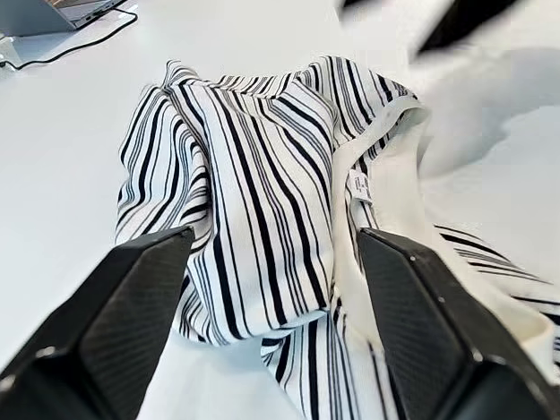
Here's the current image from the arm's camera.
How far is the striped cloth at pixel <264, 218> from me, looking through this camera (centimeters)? 14.2
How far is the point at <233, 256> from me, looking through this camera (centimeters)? 13.3
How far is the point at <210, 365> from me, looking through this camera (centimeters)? 14.3
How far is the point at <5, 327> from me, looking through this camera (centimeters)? 18.8
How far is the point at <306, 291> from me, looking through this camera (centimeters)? 12.7
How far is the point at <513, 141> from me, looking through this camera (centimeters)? 19.4
